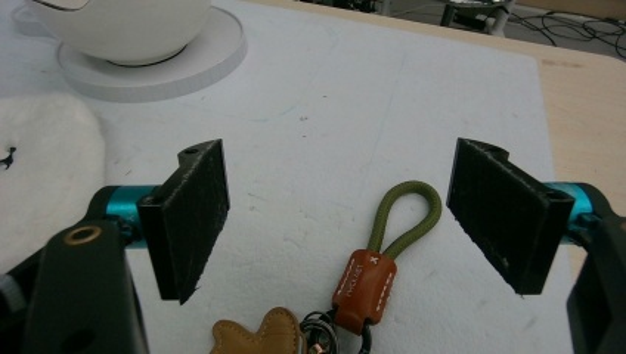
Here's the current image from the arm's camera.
Query: What's the span of the orange-red tag along its longest direction in meters?
Result: Roughly 0.04m
Query: To pick up the orange-red tag, how wide is it across in meters?
Result: Roughly 0.02m
Query: So how far away from us is the orange-red tag in this picture in meters?
Result: Roughly 0.15m
Query: From the camera, how far is the white fluffy cloth in meters?
Result: Roughly 0.18m
Query: I need the actual distance from the orange-red tag at (362, 292) to the white fluffy cloth at (31, 213), not the on-screen one. Report lengths in meters.
Result: Roughly 0.18m
